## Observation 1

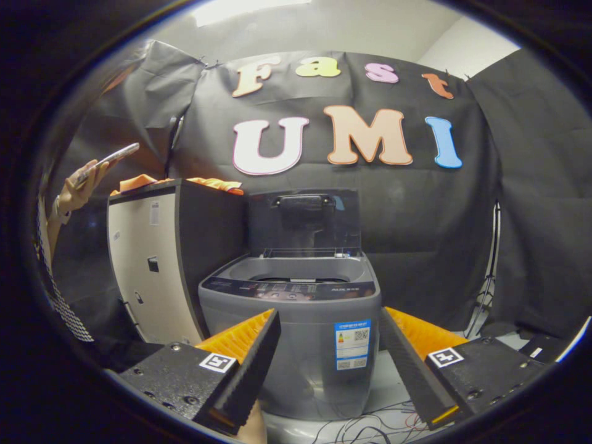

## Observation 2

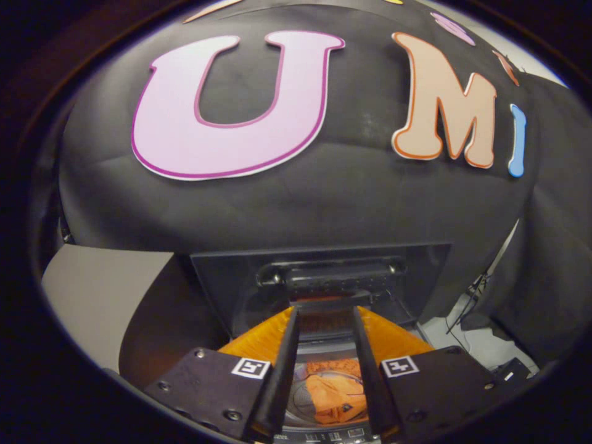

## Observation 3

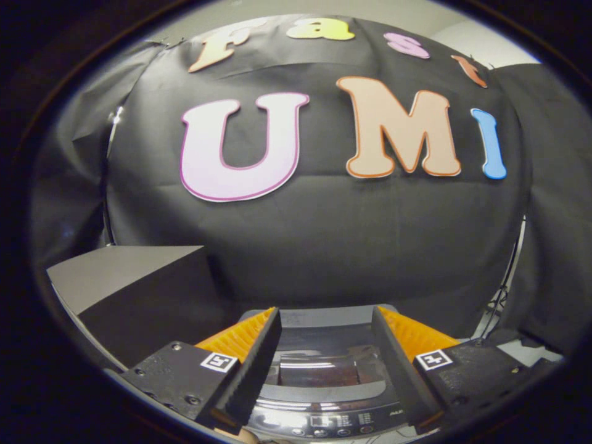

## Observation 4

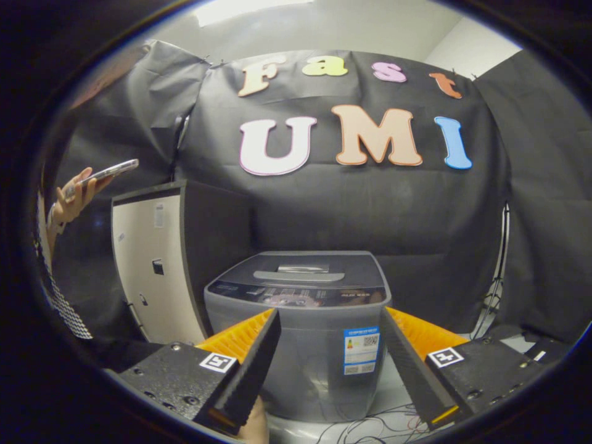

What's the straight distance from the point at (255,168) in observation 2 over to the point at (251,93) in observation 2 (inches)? 4.6 inches
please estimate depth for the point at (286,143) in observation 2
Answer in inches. 9.3 inches
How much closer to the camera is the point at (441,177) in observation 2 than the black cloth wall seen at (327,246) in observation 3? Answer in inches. 5.2 inches
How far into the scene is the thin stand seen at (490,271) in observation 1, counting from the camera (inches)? 20.9 inches
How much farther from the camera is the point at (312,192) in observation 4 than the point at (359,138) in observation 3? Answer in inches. 12.1 inches
